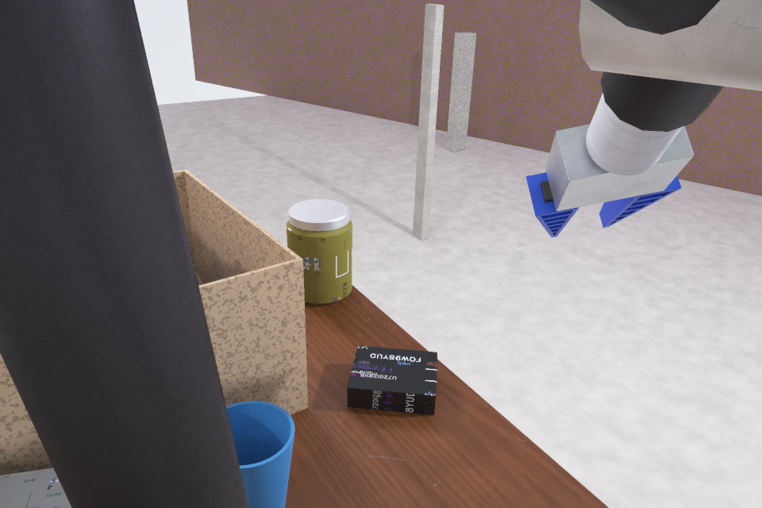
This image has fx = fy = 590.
- viewer distance to the surface at <589, 408> (cm): 164.6
- front-most of the jar at <322, 248>, the box at <393, 380>: box
- distance camera to the surface at <267, 407> (cm): 49.2
- distance from camera to the surface at <758, 216> (cm): 298.6
- viewer distance to the surface at <203, 451> (cm): 18.2
- closest between the surface at <192, 27> and the surface at <219, 227>: surface at <219, 227>
- line length the surface at <589, 408> to the box at <393, 380> (cm): 121.6
- real distance the jar at <322, 248> to the surface at <203, 451> (cm): 57.1
